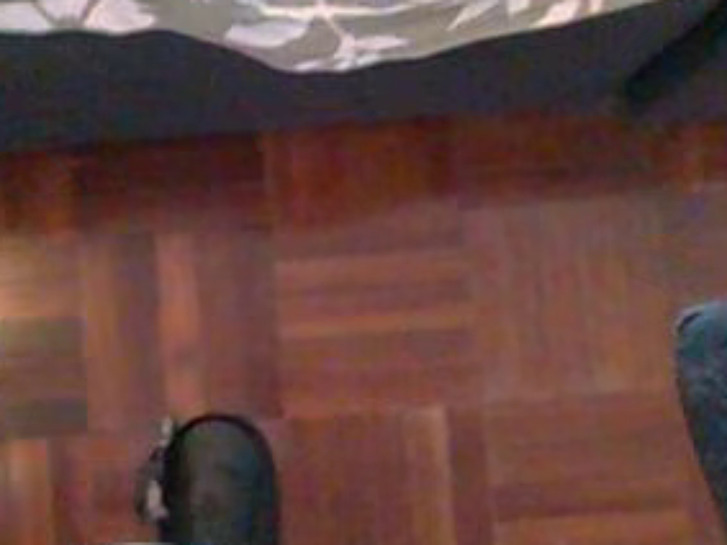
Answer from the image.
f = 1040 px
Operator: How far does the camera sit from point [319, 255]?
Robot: 28.0 inches
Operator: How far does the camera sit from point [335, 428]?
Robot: 27.9 inches
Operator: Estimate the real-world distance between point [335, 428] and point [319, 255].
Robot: 4.7 inches
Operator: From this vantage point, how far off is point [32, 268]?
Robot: 27.0 inches
